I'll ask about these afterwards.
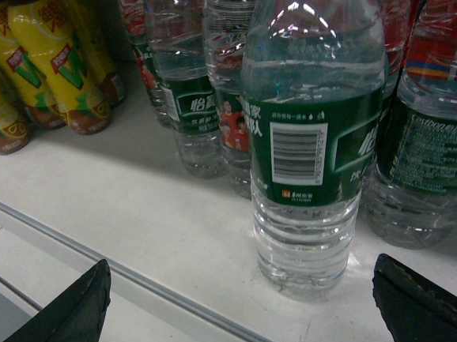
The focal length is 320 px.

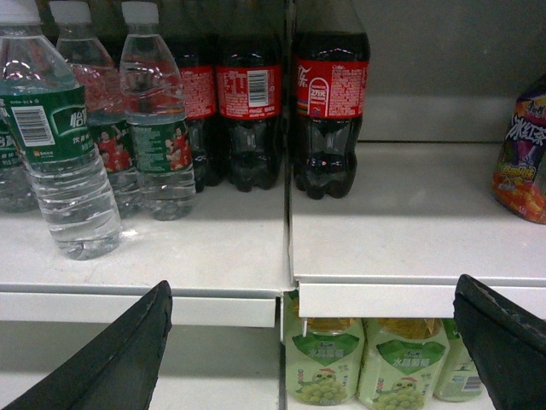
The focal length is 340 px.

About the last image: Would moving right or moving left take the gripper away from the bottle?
Right.
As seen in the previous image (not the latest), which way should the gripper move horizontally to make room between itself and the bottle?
Left.
